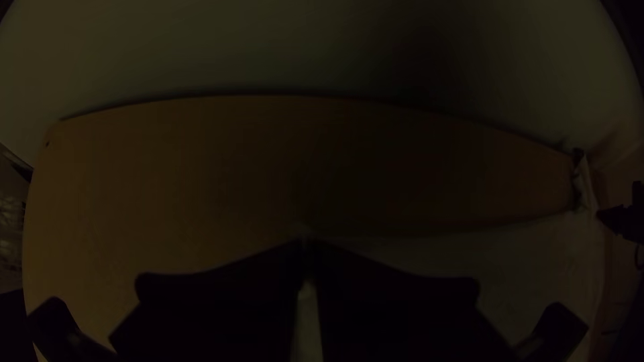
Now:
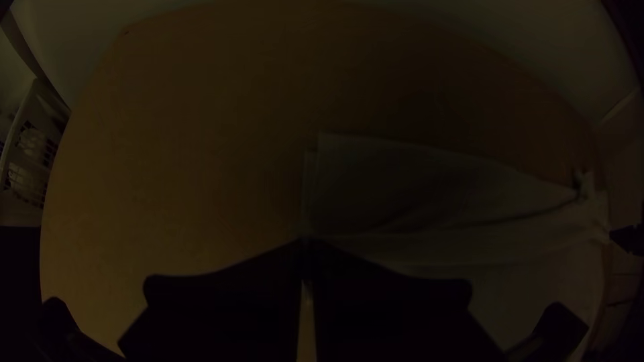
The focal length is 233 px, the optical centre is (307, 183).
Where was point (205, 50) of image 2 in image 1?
[112, 249]
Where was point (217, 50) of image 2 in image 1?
[126, 256]
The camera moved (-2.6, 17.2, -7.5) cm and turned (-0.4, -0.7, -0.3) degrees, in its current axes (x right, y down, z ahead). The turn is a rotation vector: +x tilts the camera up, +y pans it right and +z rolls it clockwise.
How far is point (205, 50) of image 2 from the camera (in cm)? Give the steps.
Match in image 1: (112, 249)
Lens distortion: too large to triangulate
Estimated depth: about 18.4 cm
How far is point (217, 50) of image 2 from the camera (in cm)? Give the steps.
Match in image 1: (126, 256)
Lens distortion: too large to triangulate
Estimated depth: about 18.4 cm
